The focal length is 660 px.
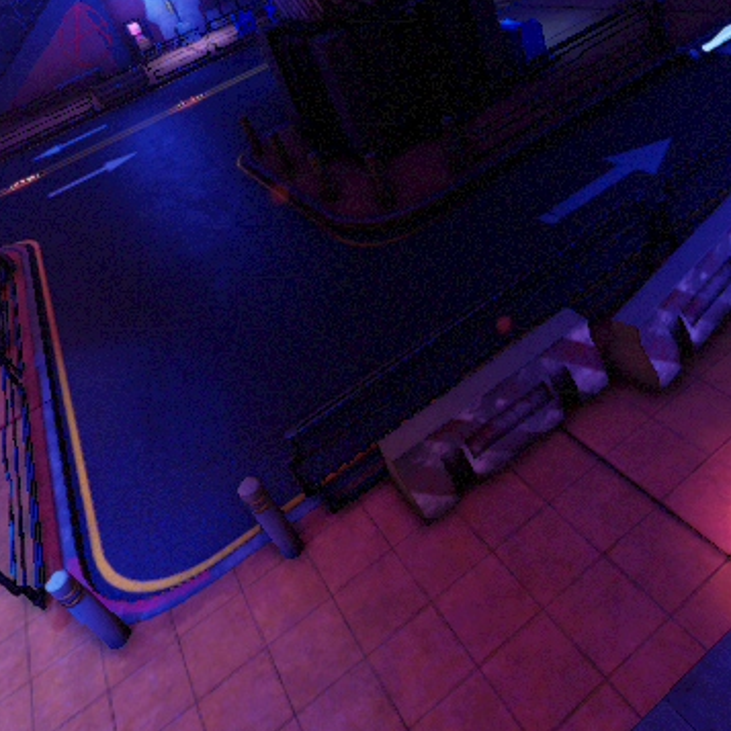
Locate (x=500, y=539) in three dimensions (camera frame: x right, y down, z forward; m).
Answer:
(1.27, 1.55, 6.31)

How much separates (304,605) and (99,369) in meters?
6.62

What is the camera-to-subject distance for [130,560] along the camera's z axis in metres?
8.12

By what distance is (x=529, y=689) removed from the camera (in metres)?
5.37

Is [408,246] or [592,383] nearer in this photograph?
[592,383]

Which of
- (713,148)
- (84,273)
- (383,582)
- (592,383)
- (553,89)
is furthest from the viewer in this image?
(84,273)

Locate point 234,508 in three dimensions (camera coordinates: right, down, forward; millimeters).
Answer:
(-1493, 1585, 8089)

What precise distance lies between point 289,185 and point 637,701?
38.3 feet

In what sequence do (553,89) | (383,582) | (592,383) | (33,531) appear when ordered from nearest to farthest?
1. (383,582)
2. (592,383)
3. (33,531)
4. (553,89)

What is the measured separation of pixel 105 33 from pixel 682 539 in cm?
3411

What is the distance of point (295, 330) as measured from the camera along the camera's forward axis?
1029 cm

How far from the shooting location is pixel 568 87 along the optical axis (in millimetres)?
13002

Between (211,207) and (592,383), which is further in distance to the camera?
(211,207)

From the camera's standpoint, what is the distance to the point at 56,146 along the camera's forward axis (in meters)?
24.9

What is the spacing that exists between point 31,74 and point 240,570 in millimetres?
31429

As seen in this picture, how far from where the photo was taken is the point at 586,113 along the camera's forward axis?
1207cm

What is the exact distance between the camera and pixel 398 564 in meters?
6.54

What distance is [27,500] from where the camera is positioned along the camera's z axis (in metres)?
9.26

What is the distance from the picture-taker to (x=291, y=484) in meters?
8.03

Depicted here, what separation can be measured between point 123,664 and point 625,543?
482cm

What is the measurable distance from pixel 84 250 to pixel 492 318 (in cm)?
1107

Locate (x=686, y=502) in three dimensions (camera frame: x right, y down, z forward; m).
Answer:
(2.86, 1.17, 5.87)

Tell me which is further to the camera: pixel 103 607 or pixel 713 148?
pixel 713 148
